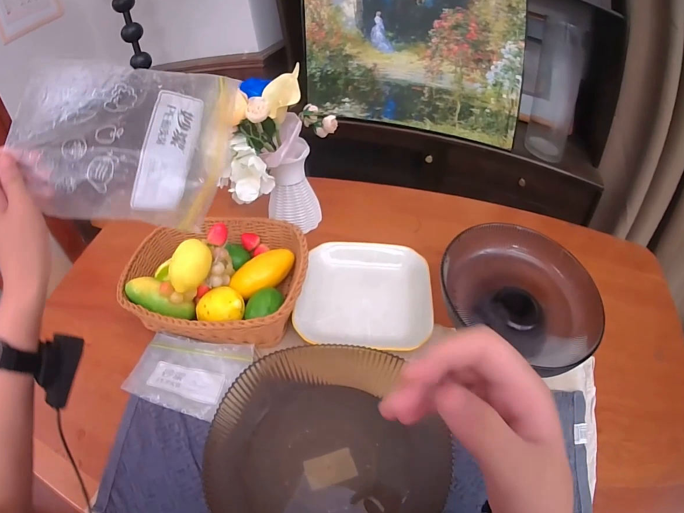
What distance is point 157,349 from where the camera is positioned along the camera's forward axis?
473 mm

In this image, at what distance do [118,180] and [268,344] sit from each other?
1.000 feet

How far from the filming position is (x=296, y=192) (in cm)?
62.2

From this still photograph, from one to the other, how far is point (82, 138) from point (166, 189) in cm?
9.4

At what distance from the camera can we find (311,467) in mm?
372

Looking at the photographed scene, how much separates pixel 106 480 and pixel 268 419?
9.88 inches

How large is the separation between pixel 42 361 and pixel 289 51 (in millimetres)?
995

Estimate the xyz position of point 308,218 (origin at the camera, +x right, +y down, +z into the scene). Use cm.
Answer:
(-6.0, -6.8, 64.9)

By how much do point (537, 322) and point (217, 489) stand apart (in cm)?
45.6

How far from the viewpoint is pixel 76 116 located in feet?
0.688

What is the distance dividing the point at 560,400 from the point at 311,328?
15.14 inches

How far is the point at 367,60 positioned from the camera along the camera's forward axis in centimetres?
84.2

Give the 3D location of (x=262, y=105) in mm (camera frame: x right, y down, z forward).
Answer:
(-102, -213, 462)

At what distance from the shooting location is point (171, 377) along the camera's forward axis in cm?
43.8

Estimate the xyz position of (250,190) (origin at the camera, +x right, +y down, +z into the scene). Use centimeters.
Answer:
(-13.2, -9.8, 51.1)

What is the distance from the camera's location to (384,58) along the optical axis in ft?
2.705

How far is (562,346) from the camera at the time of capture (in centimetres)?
41.5

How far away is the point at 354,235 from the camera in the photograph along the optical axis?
2.161 feet
